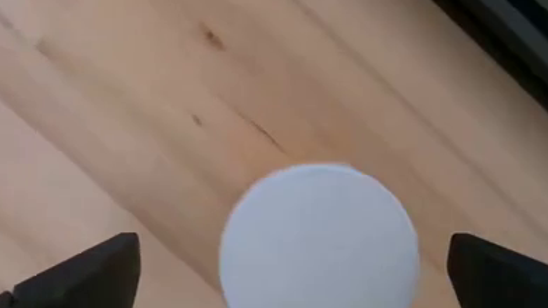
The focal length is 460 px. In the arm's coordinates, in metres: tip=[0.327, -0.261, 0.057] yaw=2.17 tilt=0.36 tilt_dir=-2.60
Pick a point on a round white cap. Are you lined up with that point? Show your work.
Round white cap: at (318, 244)
Spot straight below the gripper: (302, 249)
Offset right in the picture ≈ 0.003 m
Offset up in the picture ≈ 0.002 m
Picture right, in the arm's axes = (cos(yaw), sin(yaw)) = (cos(2.17), sin(2.17)) = (-0.564, 0.826)
Picture up, in the arm's axes = (-sin(yaw), cos(yaw)) = (-0.826, -0.564)
Move = offset right × picture right + offset up × picture up = 0.003 × (-0.564, 0.826) + 0.002 × (-0.826, -0.564) = (-0.003, 0.001) m
New position = tip + move = (0.327, -0.261) + (-0.003, 0.001) = (0.324, -0.260) m
Distance to move = √((-0.003)² + 0.001²) = 0.003 m
Lined up (within 0.02 m)? 0.003 < 0.02, so yes
